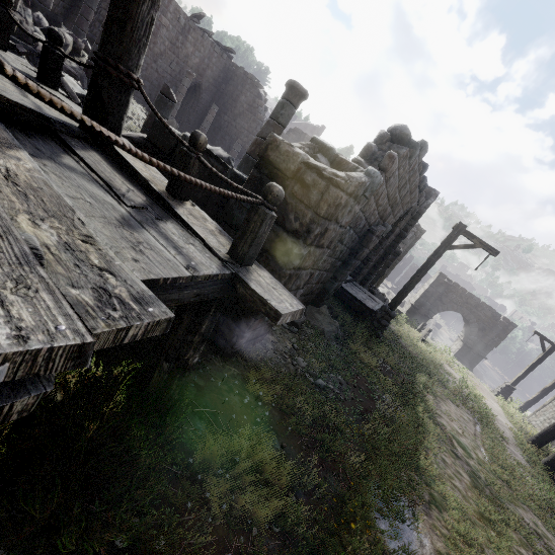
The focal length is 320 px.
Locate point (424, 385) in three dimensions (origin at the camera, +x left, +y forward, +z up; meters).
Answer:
(-4.47, 9.77, -3.28)

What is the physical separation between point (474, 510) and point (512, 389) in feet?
62.0

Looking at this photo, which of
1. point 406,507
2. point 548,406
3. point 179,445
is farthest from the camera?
point 548,406

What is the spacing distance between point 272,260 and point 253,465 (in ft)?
8.72

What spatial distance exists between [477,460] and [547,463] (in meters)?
5.93

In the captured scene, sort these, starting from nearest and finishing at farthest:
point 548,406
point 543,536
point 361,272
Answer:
point 543,536 < point 361,272 < point 548,406

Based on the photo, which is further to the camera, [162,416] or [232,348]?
[232,348]

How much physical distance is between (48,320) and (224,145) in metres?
29.4

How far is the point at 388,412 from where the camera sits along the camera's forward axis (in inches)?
272

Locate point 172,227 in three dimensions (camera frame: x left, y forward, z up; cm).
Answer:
(97, 301, 46)

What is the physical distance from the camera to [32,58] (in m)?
8.11

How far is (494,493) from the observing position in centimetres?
642

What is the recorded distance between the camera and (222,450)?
3365 mm

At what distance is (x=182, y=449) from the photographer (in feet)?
10.7

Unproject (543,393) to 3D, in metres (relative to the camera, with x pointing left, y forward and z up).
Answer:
(-17.84, 21.70, -7.80)

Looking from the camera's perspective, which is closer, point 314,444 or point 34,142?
point 34,142

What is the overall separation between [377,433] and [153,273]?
18.0 ft

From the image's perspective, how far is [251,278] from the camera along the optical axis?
3.01m

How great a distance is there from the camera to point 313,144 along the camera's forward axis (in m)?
5.58

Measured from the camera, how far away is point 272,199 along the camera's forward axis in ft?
9.53

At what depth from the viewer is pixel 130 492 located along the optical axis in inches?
102

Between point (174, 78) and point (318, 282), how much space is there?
22.9 m

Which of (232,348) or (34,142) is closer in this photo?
(34,142)
